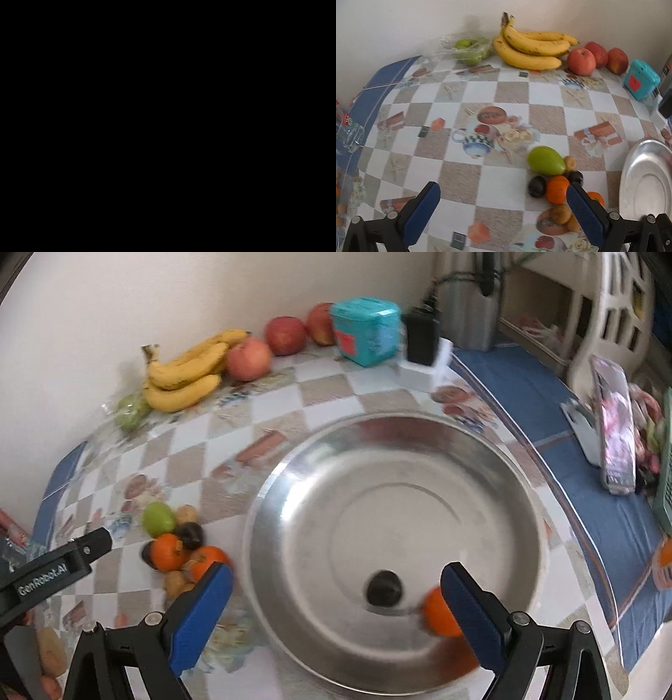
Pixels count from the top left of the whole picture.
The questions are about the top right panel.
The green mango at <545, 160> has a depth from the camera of 19 centimeters.
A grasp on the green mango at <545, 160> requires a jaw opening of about 5 centimeters.
